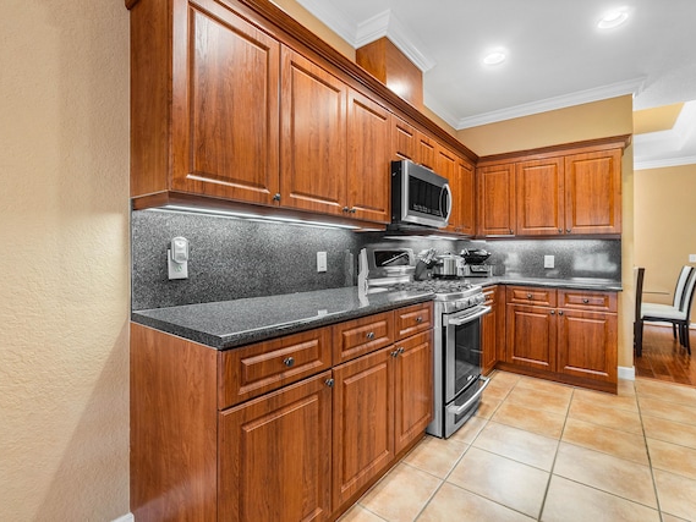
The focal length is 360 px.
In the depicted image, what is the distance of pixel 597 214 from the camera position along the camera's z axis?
10.9ft

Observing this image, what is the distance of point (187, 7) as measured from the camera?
1267mm

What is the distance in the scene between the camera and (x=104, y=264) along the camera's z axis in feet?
4.57

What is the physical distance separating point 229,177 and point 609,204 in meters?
3.40

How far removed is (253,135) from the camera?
1499 mm

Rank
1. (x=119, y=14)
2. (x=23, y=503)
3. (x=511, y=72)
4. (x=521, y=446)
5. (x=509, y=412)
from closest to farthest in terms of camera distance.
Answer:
(x=23, y=503)
(x=119, y=14)
(x=521, y=446)
(x=509, y=412)
(x=511, y=72)

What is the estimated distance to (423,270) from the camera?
3.40 metres

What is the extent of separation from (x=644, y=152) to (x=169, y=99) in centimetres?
654

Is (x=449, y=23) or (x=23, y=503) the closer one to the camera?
(x=23, y=503)

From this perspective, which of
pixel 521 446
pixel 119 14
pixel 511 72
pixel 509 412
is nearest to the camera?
pixel 119 14

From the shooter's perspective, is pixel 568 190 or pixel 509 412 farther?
pixel 568 190

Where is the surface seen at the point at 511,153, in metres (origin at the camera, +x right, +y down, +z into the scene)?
(1.70, -1.12, 3.74)

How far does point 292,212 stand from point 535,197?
114 inches

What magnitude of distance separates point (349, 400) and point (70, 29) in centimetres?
180

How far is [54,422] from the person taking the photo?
1262 mm

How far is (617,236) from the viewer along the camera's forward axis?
3.33 meters

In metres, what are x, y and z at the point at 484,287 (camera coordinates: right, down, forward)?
(1.21, 0.24, 3.17)

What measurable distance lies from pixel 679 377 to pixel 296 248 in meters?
3.86

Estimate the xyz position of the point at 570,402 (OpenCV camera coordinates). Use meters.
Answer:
(1.75, 1.12, 2.85)

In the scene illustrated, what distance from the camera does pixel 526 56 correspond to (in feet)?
9.40

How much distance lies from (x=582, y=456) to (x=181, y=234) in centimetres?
250

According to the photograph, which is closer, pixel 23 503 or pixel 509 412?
pixel 23 503

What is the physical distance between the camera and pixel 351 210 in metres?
2.06
